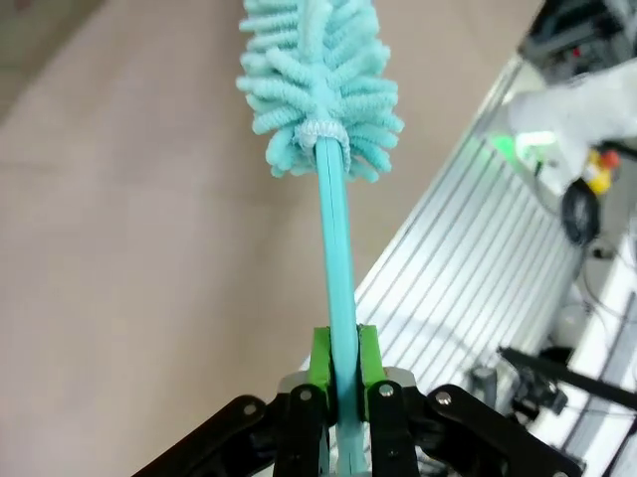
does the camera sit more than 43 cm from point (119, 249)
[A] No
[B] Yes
A
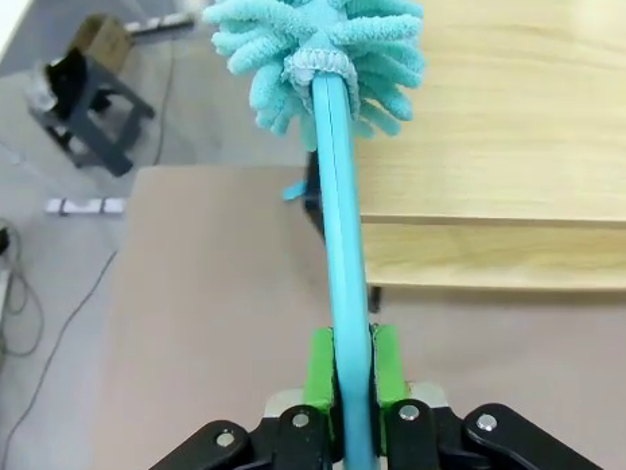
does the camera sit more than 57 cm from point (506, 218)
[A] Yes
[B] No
B
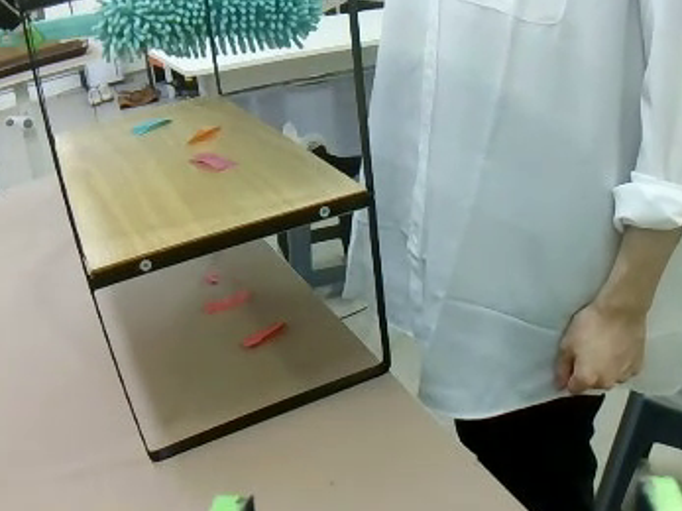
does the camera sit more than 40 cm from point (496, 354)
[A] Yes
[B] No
A
